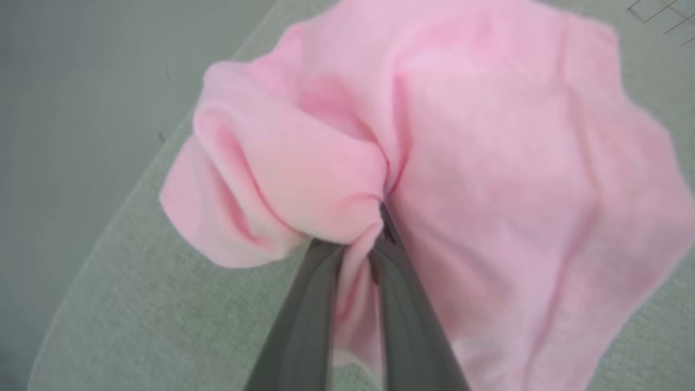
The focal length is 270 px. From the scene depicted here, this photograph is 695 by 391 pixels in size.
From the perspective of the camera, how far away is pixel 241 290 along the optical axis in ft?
0.460

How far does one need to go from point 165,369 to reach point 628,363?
9.55 inches

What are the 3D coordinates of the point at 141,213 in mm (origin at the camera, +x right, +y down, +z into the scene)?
(-122, 17, 156)

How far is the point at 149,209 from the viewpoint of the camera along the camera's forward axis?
155 mm

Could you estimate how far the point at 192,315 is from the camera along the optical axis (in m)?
0.139

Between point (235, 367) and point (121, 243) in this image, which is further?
point (121, 243)

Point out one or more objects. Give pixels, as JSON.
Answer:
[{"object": "garment", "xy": [488, 162]}]

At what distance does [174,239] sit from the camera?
0.489ft

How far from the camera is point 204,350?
0.442 feet

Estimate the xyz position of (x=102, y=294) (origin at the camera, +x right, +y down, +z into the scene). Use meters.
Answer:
(-0.142, 0.064, 0.148)

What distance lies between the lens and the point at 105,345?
0.141m

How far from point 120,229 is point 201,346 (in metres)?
0.085

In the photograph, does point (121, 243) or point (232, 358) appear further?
point (121, 243)

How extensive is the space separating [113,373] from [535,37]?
1.023 feet

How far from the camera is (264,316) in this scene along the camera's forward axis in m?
0.137

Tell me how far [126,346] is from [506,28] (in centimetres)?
28.3

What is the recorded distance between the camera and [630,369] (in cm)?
12.6

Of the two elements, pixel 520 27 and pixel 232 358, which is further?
pixel 520 27
